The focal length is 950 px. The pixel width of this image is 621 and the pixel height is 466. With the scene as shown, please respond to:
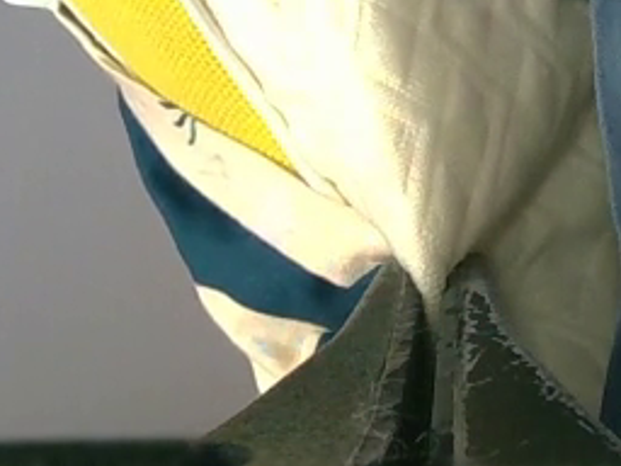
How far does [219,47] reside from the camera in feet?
0.509

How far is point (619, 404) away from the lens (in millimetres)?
130

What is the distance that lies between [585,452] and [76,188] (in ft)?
2.064

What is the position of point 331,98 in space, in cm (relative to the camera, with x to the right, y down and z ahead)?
(0.3, -2.0, 13.9)

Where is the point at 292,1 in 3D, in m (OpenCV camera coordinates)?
(-0.003, -0.035, 0.142)

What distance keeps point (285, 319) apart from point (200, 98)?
41 millimetres

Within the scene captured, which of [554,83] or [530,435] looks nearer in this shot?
[530,435]

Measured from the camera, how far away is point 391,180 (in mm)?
131

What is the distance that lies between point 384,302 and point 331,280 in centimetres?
3.6

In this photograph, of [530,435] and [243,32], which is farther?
[243,32]

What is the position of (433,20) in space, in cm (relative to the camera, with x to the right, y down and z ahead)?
(1.8, -3.1, 13.4)

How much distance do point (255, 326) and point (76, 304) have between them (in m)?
0.511

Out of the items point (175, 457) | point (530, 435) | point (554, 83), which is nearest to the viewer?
point (175, 457)

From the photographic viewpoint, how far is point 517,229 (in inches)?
5.50

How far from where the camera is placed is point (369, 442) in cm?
8.1

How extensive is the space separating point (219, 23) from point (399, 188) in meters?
0.045

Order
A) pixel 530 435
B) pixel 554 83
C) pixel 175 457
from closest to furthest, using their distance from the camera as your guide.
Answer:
pixel 175 457, pixel 530 435, pixel 554 83

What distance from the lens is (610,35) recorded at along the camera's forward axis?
13.3 centimetres

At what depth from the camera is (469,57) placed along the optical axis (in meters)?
0.134

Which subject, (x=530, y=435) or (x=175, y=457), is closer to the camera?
(x=175, y=457)

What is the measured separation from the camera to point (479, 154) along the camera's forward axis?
0.434ft

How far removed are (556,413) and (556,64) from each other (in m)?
0.070

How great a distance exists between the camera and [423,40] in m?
0.133
